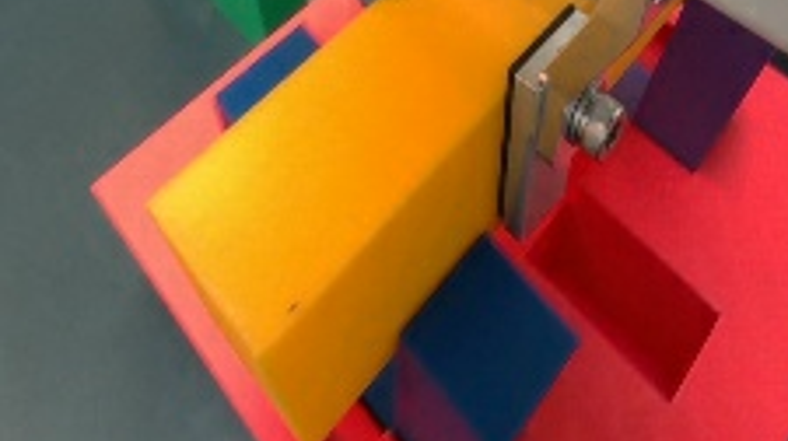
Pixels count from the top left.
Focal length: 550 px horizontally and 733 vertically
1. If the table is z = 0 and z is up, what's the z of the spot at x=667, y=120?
64 millimeters.
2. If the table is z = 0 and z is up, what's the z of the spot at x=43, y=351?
0 millimeters.
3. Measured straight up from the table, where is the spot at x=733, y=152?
54 millimeters.
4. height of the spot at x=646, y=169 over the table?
54 millimeters.
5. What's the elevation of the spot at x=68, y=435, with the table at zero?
0 millimeters.
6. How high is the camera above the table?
223 millimeters.
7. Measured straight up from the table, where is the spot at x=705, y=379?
55 millimeters.
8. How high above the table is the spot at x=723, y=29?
101 millimeters.
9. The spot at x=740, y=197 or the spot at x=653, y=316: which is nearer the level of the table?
The spot at x=653, y=316.
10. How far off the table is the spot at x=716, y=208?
54 millimeters.
